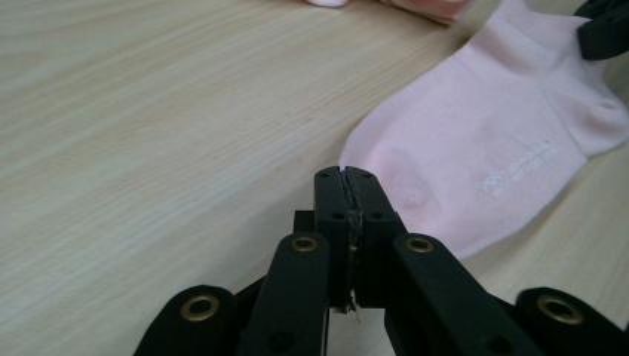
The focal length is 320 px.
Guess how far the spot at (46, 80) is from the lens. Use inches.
5.3 in
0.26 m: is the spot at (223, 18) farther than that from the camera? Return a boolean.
False
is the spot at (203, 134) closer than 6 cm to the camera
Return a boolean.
False
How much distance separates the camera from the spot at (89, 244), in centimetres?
10.8 cm
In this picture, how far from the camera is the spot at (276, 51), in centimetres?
16.4 cm
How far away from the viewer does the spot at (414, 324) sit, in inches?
2.5 in
